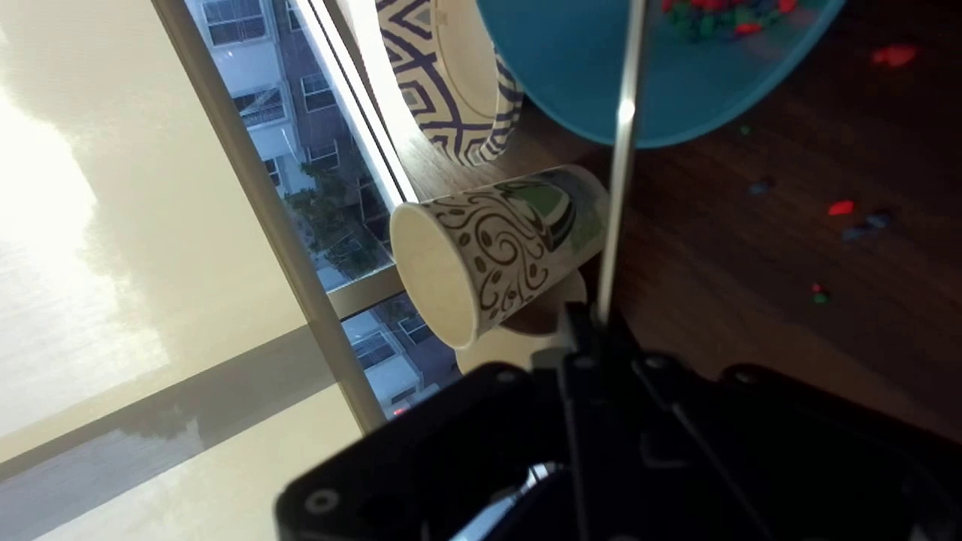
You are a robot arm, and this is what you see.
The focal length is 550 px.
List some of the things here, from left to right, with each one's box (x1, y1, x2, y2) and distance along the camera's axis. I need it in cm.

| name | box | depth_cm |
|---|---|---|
| patterned paper bowl | [376, 0, 524, 165] | 39.3 |
| patterned paper cup | [390, 166, 609, 349] | 26.4 |
| blue plastic bowl | [477, 0, 844, 148] | 25.2 |
| red plastic piece | [827, 200, 855, 216] | 21.7 |
| red plastic piece | [872, 44, 918, 68] | 18.5 |

